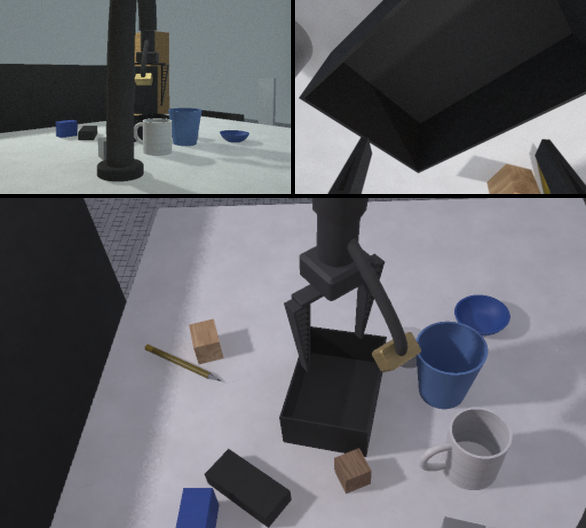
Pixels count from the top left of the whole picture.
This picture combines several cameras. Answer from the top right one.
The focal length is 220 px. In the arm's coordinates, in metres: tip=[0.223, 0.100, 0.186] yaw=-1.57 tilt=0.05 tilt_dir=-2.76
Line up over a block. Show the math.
Block: pixel (513, 181)
Where the gripper would land: (444, 54)
Error right in the picture ≈ 0.089 m
Error up in the picture ≈ -0.163 m
Picture right, in the arm's axes = (cos(yaw), sin(yaw)) = (cos(-1.57), sin(-1.57)) = (0.001, -1.000)
Picture up, in the arm's axes = (-sin(yaw), cos(yaw)) = (1.000, 0.001)
Move = error right × picture right + error up × picture up = 0.089 × (0.001, -1.000) + (-0.163) × (1.000, 0.001) = (-0.163, -0.089) m
Goal = tip + move = (0.223, 0.100) + (-0.163, -0.089) = (0.060, 0.011) m
Length of the move = √((-0.163)² + (-0.089)²) = 0.186 m
Lined up before moving (within 0.02 m)? 0.186 ≥ 0.02, so no
